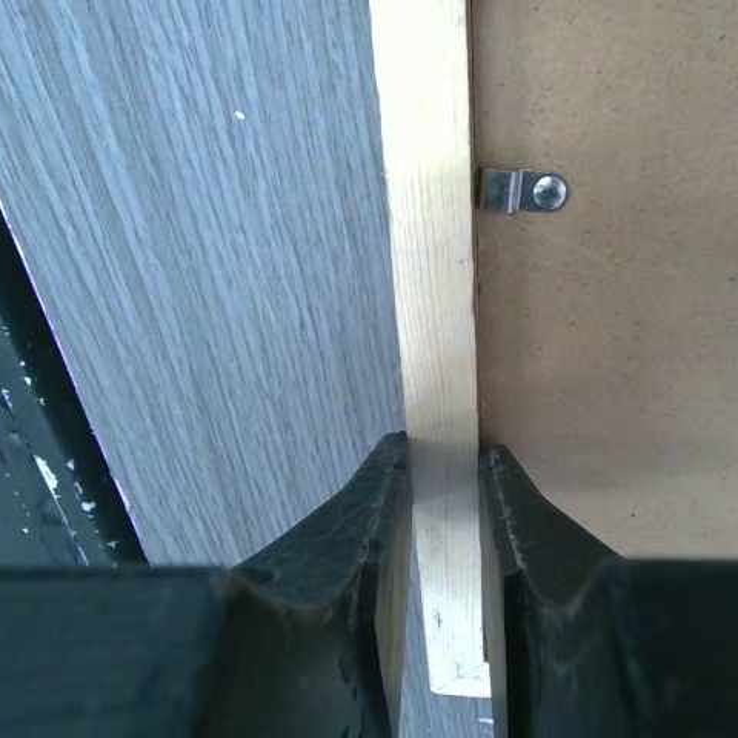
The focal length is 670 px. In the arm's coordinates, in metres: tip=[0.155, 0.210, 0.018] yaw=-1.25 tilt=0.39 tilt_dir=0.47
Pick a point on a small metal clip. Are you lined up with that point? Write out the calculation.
Small metal clip: pixel (514, 191)
Spot straight below the gripper: (446, 457)
Error right in the picture ≈ 0.013 m
Error up in the picture ≈ 0.059 m
Picture right, in the arm's axes = (cos(yaw), sin(yaw)) = (cos(-1.25), sin(-1.25)) = (0.315, -0.949)
Picture up, in the arm's axes = (-sin(yaw), cos(yaw)) = (0.949, 0.315)
Move = error right × picture right + error up × picture up = 0.013 × (0.315, -0.949) + 0.059 × (0.949, 0.315) = (0.060, 0.006) m
Goal = tip + move = (0.155, 0.210) + (0.060, 0.006) = (0.215, 0.216) m
Distance to move = √(0.060² + 0.006²) = 0.060 m
Lined up (within 0.02 m)? 0.060 ≥ 0.02, so no
